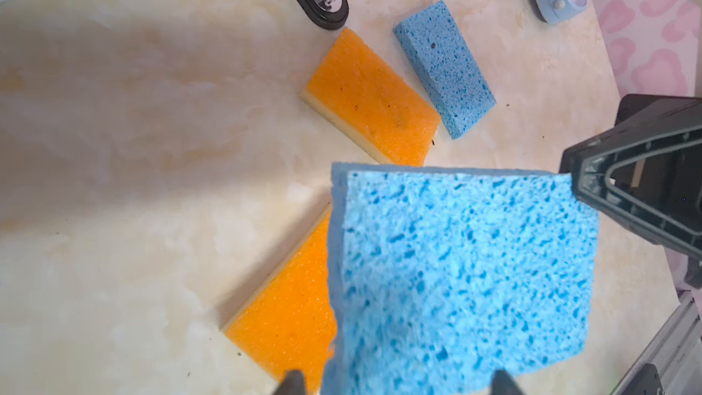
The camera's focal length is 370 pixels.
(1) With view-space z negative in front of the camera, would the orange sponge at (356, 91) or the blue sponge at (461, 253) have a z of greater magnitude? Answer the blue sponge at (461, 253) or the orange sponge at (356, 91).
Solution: the orange sponge
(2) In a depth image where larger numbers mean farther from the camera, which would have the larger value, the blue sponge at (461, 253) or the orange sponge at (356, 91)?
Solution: the orange sponge
